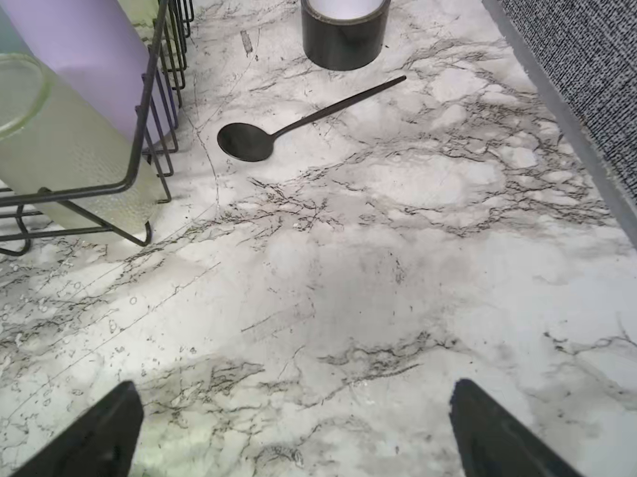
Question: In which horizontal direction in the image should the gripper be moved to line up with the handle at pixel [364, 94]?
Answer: right

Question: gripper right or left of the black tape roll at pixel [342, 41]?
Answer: left

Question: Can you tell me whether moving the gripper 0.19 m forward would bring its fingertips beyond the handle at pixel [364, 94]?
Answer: No

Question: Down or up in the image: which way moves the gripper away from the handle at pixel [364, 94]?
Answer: down

